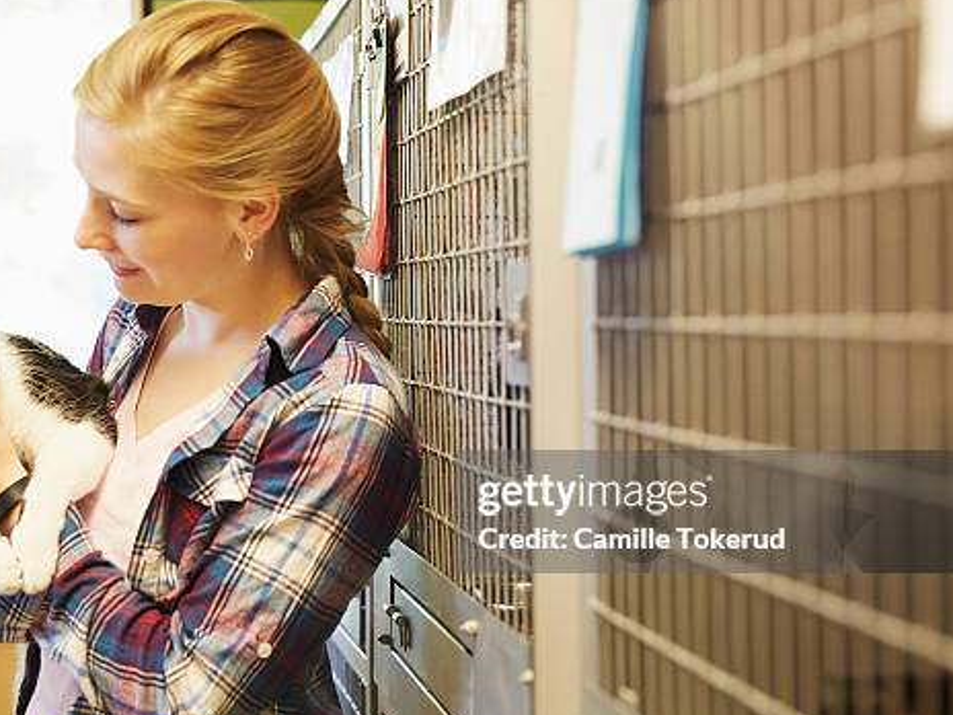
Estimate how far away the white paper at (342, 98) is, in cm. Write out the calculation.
Opposite edges: (345, 38), (344, 164)
Physical size ≈ 16.3 cm
Size in the image = sqrt((345 - 344)^2 + (164 - 38)^2) = 126 px
Focal length ≈ 1410 px
Depth = focal length * physical size / size in the image = 1410 * 16.3 / 126 = 182.4 cm
